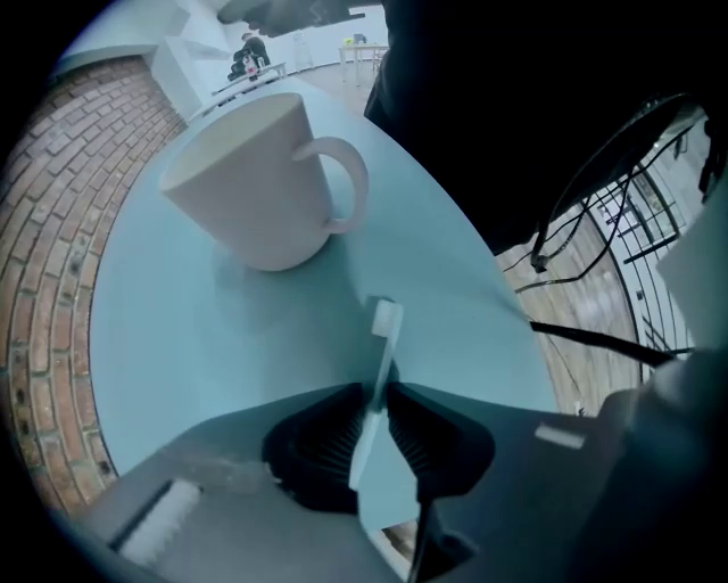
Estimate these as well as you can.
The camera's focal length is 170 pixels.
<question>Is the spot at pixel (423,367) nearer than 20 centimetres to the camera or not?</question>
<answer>yep</answer>
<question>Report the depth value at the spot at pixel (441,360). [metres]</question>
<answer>0.098 metres</answer>
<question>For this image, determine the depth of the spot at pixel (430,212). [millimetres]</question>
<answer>122 millimetres</answer>
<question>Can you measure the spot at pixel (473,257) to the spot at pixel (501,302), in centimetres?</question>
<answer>3.9 centimetres</answer>
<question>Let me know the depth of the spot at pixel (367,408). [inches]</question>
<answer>3.9 inches</answer>
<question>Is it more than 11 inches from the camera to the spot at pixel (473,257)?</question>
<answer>nope</answer>
